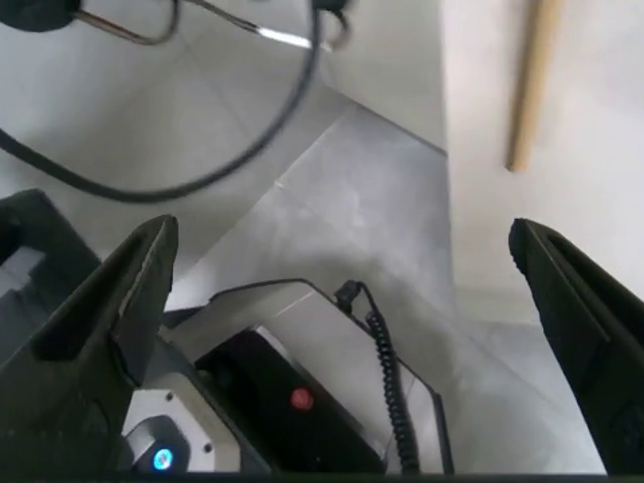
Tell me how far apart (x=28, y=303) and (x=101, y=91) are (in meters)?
0.319

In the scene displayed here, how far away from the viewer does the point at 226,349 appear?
0.656m

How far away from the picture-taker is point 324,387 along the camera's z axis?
0.606m

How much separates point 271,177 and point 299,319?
1.320 ft

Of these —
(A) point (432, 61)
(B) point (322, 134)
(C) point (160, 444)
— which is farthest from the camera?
(B) point (322, 134)

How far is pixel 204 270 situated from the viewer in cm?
101.9

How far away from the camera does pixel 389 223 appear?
910 millimetres

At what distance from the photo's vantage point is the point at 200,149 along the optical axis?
79.3cm

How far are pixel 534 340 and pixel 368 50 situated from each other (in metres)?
0.546

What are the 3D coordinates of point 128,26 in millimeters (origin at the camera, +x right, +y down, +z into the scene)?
(-260, -290, 582)

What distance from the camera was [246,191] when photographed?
36.68 inches

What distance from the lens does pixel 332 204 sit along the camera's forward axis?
0.966 m

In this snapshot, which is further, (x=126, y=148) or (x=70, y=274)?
(x=126, y=148)

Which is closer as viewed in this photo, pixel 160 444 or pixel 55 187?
pixel 160 444

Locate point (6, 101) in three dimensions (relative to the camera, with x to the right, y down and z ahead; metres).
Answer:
(-0.411, -0.183, 0.559)

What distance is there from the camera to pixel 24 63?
543mm

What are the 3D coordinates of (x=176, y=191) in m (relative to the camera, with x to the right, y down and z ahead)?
(-0.273, -0.094, 0.819)

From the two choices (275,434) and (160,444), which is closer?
(160,444)

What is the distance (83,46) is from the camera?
568 millimetres

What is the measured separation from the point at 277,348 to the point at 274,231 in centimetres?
39.3

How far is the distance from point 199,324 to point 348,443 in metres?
0.292

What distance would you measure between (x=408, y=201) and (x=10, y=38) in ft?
2.294

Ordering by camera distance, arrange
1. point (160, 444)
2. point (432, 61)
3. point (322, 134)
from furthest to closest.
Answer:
1. point (322, 134)
2. point (432, 61)
3. point (160, 444)
